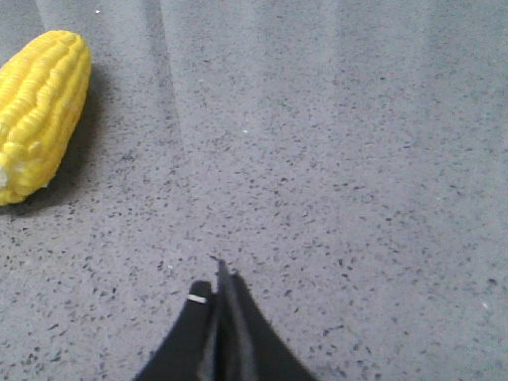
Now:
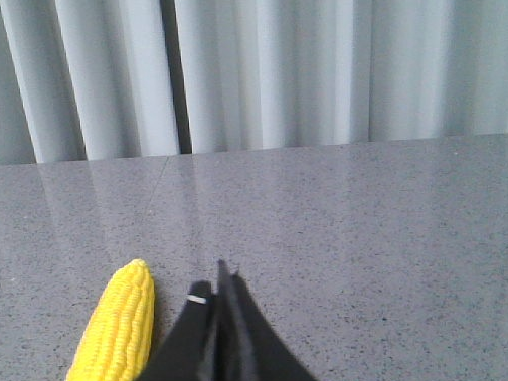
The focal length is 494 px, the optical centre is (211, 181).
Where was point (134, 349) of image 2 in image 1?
[49, 93]
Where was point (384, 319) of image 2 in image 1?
[381, 77]
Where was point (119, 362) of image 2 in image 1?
[24, 99]
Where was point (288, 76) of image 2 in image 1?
out of view
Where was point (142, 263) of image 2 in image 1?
[75, 34]
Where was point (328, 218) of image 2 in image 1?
[313, 3]
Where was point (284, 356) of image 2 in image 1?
on the gripper
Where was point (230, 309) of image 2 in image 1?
on the gripper
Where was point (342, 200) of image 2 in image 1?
out of view
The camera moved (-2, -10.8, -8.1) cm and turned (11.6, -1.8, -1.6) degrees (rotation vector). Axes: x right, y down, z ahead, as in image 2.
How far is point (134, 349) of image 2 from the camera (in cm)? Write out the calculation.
In image 1: (49, 93)
Lens distortion: small
Corrected for the turn = (49, 93) rotated by (-11.6, 1.8, 1.6) degrees = (70, 190)
Parallax in y = 190 − 349 = -159 px
Pixels from centre = 190 − 181 = 9 px
Depth = (focal length × move down − pixels from centre × move ahead) / parallax = (494 × (-10.8) − 9 × (-8.1)) / (-159) = (-5335.2 − (-72.9)) / (-159) = -5262.3 / (-159) = 33.1 cm
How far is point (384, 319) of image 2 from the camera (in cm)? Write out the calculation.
In image 1: (381, 77)
Lens distortion: small
Corrected for the turn = (381, 77) rotated by (-11.6, 1.8, 1.6) degrees = (396, 183)
Parallax in y = 183 − 319 = -136 px
Pixels from centre = 183 − 181 = 2 px
Depth = (focal length × move down − pixels from centre × move ahead) / parallax = (494 × (-10.8) − 2 × (-8.1)) / (-136) = (-5335.2 − (-16.2)) / (-136) = -5319 / (-136) = 39.1 cm
